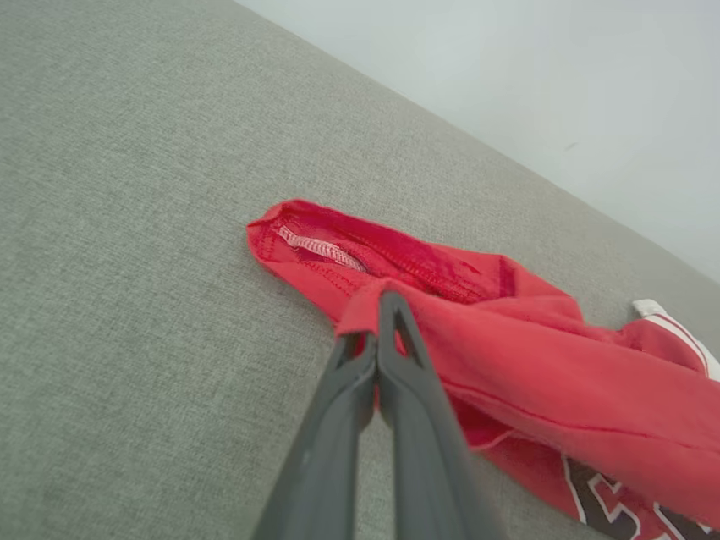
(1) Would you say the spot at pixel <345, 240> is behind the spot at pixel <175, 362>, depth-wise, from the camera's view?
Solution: yes
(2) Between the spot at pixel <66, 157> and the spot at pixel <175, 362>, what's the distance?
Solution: roughly 0.115 meters
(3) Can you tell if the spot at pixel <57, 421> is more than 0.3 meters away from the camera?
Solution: no
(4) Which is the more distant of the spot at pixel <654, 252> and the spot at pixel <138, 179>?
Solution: the spot at pixel <654, 252>
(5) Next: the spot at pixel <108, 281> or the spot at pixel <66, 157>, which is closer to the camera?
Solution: the spot at pixel <108, 281>
